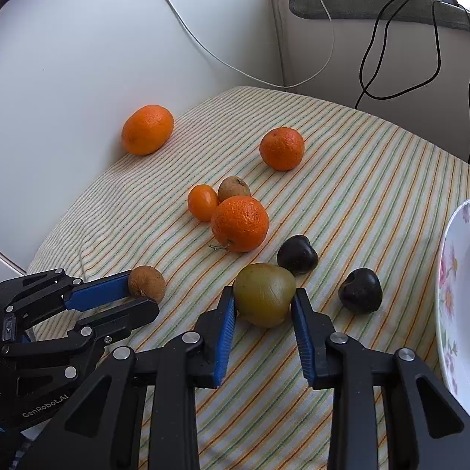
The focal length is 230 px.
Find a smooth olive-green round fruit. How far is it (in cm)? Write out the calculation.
Pixel: (263, 287)
Endpoints: (251, 323), (272, 264)
Span in the image = √((272 - 251)² + (323 - 264)²) = 63 px
True span ≈ 3.1 cm
Distance = focal length × true span / span in the image = 230 × 3.1 / 63 = 11.3 cm
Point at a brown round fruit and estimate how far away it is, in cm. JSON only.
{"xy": [147, 282], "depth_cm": 12.8}
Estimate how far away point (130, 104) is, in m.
0.238
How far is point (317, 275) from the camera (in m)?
0.137
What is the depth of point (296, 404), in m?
0.094
